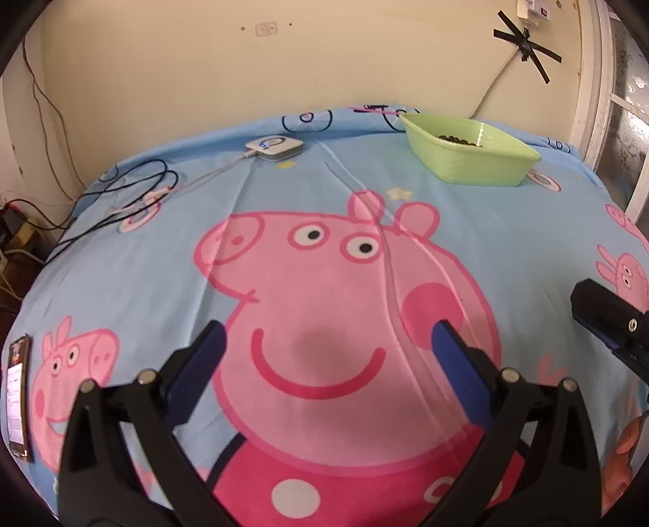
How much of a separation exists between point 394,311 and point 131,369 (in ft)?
0.594

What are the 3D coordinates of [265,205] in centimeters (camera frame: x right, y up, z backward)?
(-6.1, 5.3, -23.8)

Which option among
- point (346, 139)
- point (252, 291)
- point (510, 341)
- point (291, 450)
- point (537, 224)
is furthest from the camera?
point (346, 139)

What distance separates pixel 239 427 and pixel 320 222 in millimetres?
166

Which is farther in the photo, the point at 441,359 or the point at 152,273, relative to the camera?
the point at 152,273

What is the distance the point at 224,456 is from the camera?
8.9 cm

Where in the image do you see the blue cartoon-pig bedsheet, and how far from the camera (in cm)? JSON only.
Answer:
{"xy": [487, 251], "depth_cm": 17.4}

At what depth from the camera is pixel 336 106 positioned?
0.367 metres

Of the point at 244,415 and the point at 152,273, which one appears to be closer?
the point at 244,415

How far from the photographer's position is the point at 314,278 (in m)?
0.170

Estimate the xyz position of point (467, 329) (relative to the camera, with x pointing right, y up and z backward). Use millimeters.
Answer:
(85, -43, -131)

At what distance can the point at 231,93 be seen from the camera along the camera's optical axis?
0.328 metres

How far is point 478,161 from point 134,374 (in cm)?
36.0

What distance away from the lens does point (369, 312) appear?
148mm

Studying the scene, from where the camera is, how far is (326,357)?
0.424 ft

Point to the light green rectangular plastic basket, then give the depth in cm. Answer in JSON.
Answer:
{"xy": [475, 166], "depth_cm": 22.8}

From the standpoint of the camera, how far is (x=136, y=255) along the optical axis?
7.92 inches

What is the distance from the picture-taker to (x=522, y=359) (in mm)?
109

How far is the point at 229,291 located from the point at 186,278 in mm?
45
